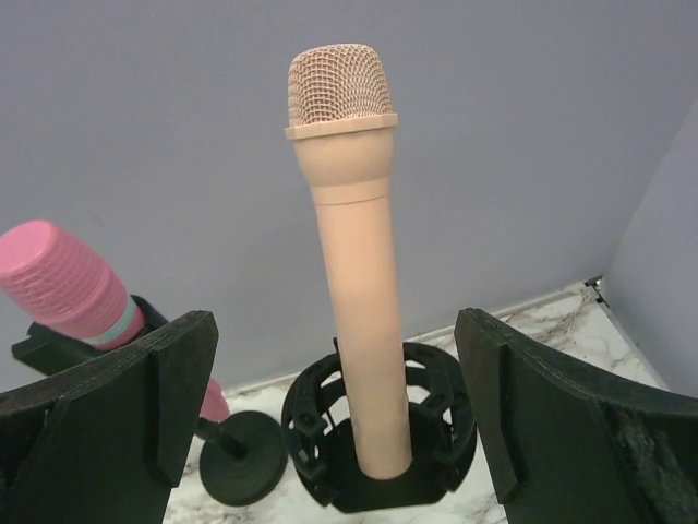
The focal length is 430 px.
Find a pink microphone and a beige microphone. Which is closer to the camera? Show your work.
Pink microphone: pixel (57, 278), depth ≈ 20.6 cm
Beige microphone: pixel (343, 120), depth ≈ 16.8 cm
Comparison: 16.8 < 20.6
Closer: beige microphone
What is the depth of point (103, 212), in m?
0.34
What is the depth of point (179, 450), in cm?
11.8
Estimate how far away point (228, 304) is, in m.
0.46
